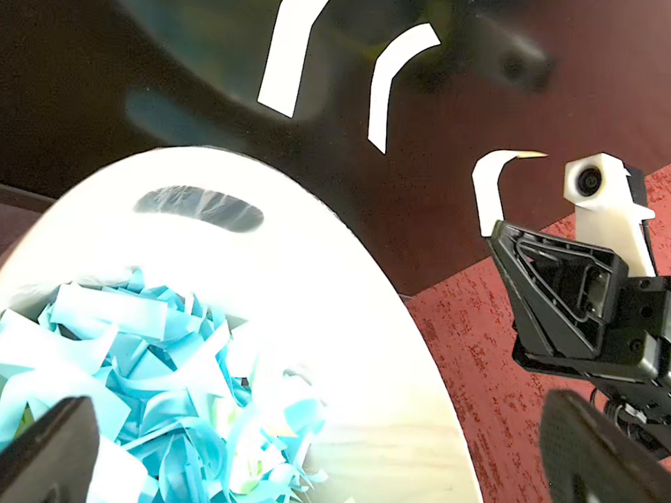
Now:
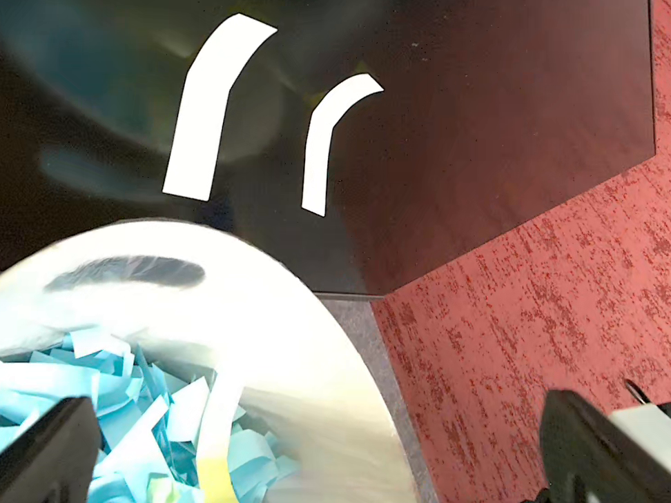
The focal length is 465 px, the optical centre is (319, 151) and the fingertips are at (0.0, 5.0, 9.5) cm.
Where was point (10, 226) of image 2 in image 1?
[93, 161]
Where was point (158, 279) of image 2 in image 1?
[222, 222]
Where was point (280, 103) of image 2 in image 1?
[342, 62]
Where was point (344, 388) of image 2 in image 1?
[395, 352]
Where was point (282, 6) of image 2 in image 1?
out of view
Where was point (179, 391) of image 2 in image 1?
[237, 328]
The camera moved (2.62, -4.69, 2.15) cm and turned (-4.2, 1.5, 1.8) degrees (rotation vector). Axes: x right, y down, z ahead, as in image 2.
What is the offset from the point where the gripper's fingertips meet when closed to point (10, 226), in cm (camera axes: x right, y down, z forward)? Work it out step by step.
In image 1: (93, 161)
Lens distortion: small
Corrected for the turn = (93, 161) rotated by (4.2, -1.5, -1.8) degrees = (78, 134)
Disparity in y = 134 − 226 = -92 px
Pixels from centre = 134 − 151 = -17 px
Depth = (focal length × move down − pixels from centre × move ahead) / disparity = (465 × (-4.69) − (-17) × 2.15) / (-92) = (-2180.85 − (-36.55)) / (-92) = -2144.3 / (-92) = 23.3 cm
Right of the camera ≈ -15.5 cm
Down from the camera ≈ 3.5 cm
Offset = (right, down, depth) − fingertips = (-15.5, 3.5, 23.3) − (0.0, 5.0, 9.5) = (-15.5, -1.5, 13.8) cm
Would the fingertips close on that exact spot? no
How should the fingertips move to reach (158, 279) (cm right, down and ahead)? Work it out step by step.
In image 1: (222, 222)
Lens distortion: small
Corrected for the turn = (222, 222) rotated by (4.2, -1.5, -1.8) degrees = (212, 191)
Disparity in y = 191 − 279 = -88 px
Pixels from centre = 191 − 151 = 40 px
Depth = (focal length × move down − pixels from centre × move ahead) / disparity = (465 × (-4.69) − 40 × 2.15) / (-88) = (-2180.85 − 86) / (-88) = -2266.85 / (-88) = 25.8 cm
Right of the camera ≈ -8.9 cm
Down from the camera ≈ 6.7 cm
Offset = (right, down, depth) − fingertips = (-8.9, 6.7, 25.8) − (0.0, 5.0, 9.5) = (-8.9, 1.7, 16.3) cm
Would the fingertips close on that exact spot? no
